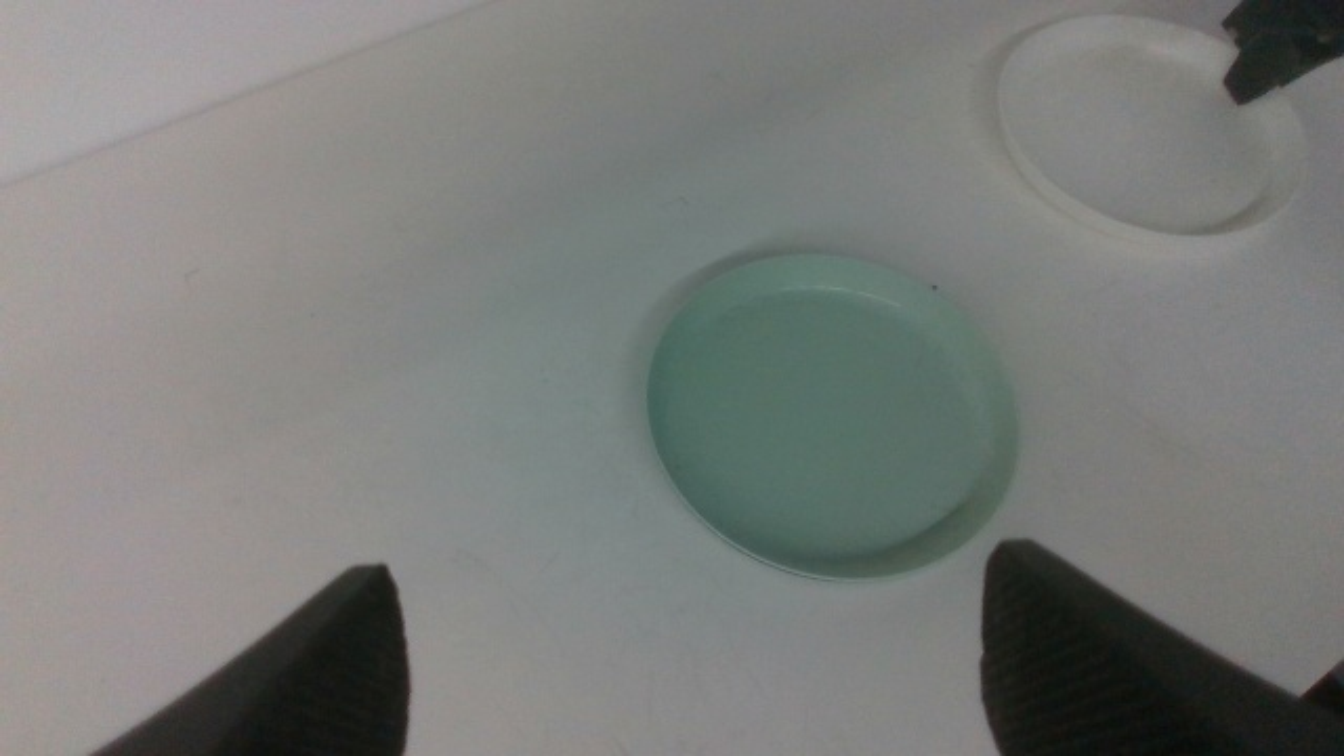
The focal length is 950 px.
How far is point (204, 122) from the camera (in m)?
0.60
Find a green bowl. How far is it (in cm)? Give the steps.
Position in the image: (832, 416)
Opposite edges: (649, 416), (1015, 416)
Span in the image = 1015 − 649 = 366 px
True span ≈ 18.5 cm
Distance = focal length × true span ÷ span in the image = 950 × 18.5 ÷ 366 = 48.0 cm
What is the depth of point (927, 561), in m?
0.44
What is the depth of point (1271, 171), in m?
0.58
